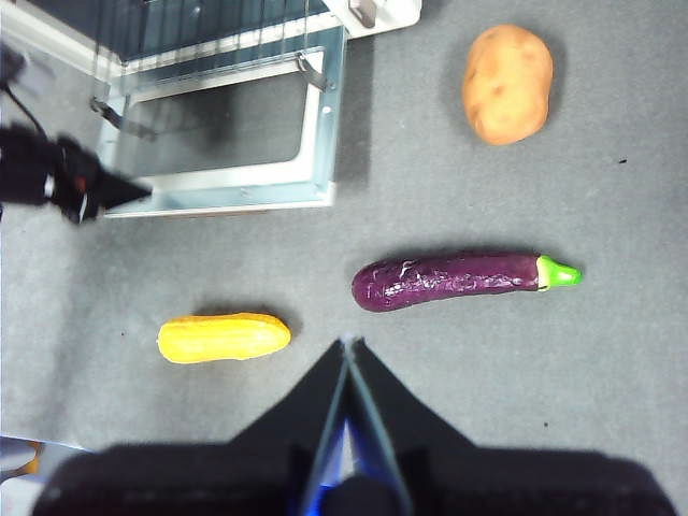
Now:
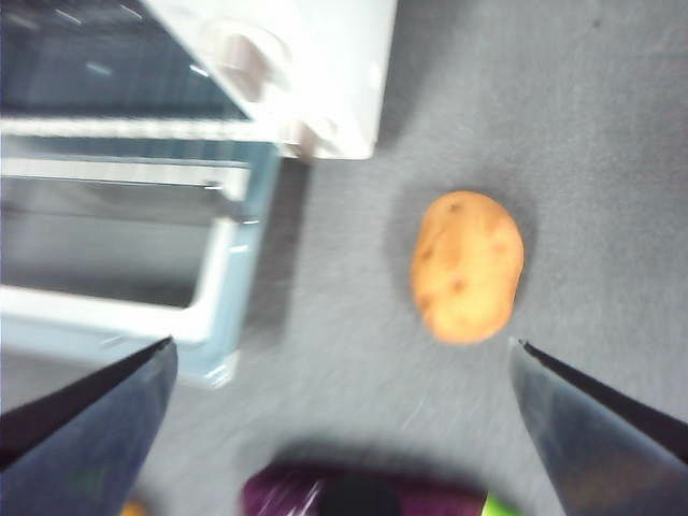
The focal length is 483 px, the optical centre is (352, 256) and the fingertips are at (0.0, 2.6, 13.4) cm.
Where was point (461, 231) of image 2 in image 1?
[496, 48]
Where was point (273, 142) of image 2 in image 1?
[342, 24]
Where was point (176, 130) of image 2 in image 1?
[266, 33]
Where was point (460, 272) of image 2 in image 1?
[498, 79]
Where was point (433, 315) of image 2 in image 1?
[481, 120]
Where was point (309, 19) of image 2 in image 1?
out of view
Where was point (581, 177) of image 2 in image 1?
[599, 4]
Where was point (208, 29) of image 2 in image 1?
out of view
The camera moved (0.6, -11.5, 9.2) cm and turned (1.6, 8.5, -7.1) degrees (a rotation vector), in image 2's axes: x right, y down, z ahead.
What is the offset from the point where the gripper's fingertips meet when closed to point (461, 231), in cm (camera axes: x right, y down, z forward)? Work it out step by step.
Match in image 1: (496, 48)
Lens distortion: small
Corrected for the turn = (496, 48) rotated by (-1.6, -8.5, 7.1) degrees = (442, 85)
Shift in y = 85 - 231 = -146 px
Pixels from centre = 85 - 256 = -171 px
Depth = (focal length * move down - pixels from centre * move ahead) / shift = (483 * (-11.5) - (-171) * 9.2) / (-146) = (-5554.5 - (-1573.2)) / (-146) = -3981.3 / (-146) = 27.3 cm
Right of the camera = (x - centre x) * depth / focal length = (461 - 352) * 27.3 / 483 = 6.2 cm
Down from the camera = (y - centre y) * depth / focal length = (231 - 256) * 27.3 / 483 = -1.4 cm
From the fingertips = (right, down, depth) - fingertips = (6.2, -1.4, 27.3) - (0.0, 2.6, 13.4) = (6.2, -4.0, 13.9) cm
Is that point where the fingertips would close? no
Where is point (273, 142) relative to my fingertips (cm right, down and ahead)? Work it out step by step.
Match in image 1: (342, 24)
Lens distortion: small
Corrected for the turn = (342, 24) rotated by (-1.6, -8.5, 7.1) degrees = (298, 34)
Shift in y = 34 - 142 = -108 px
Pixels from centre = 34 - 256 = -222 px
Depth = (focal length * move down - pixels from centre * move ahead) / shift = (483 * (-11.5) - (-222) * 9.2) / (-108) = (-5554.5 - (-2042.4)) / (-108) = -3512.1 / (-108) = 32.5 cm
Right of the camera = (x - centre x) * depth / focal length = (273 - 352) * 32.5 / 483 = -5.3 cm
Down from the camera = (y - centre y) * depth / focal length = (142 - 256) * 32.5 / 483 = -7.7 cm
From the fingertips = (right, down, depth) - fingertips = (-5.3, -7.7, 32.5) - (0.0, 2.6, 13.4) = (-5.3, -10.3, 19.1) cm
Is that point where the fingertips would close? no
